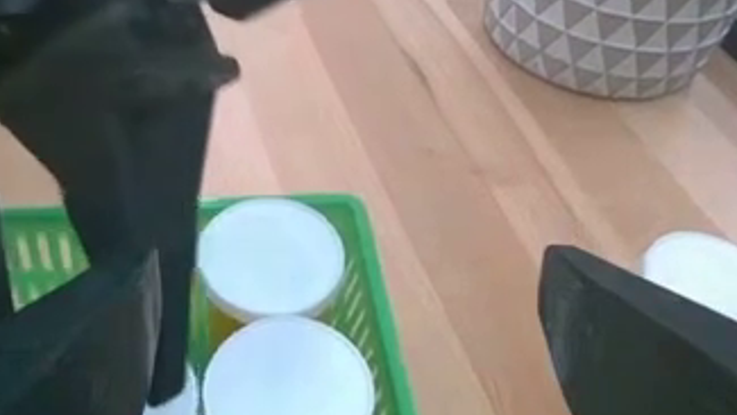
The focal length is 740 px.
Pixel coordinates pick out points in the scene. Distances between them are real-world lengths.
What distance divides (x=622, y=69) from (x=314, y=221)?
227 millimetres

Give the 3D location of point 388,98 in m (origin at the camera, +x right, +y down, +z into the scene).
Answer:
(0.010, -0.058, 0.389)

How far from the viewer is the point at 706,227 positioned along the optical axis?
353mm

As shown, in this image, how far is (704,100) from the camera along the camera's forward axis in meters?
0.420

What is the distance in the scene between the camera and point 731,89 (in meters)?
0.430

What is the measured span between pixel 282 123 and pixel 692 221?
0.197m

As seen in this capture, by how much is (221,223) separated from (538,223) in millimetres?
165

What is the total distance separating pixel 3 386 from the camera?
0.199 feet

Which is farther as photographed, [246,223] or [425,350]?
[425,350]

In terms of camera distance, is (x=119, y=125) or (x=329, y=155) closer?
(x=119, y=125)

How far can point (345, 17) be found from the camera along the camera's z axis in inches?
17.16

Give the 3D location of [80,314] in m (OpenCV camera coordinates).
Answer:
(-0.031, 0.011, 0.076)

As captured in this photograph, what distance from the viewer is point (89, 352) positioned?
0.241 ft

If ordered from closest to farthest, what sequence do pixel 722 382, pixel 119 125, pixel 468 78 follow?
pixel 722 382 < pixel 119 125 < pixel 468 78

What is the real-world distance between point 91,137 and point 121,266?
0.213 ft

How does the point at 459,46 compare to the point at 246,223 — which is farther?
the point at 459,46

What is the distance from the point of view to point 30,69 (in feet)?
0.479

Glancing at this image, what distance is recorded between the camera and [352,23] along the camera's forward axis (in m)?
0.431

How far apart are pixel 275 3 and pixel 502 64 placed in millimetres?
267

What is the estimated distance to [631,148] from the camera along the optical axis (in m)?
0.386

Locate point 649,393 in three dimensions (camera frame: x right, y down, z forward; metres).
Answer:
(0.030, 0.020, 0.086)

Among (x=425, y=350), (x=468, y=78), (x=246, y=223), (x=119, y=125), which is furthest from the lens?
(x=468, y=78)

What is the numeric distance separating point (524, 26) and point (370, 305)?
0.738 ft
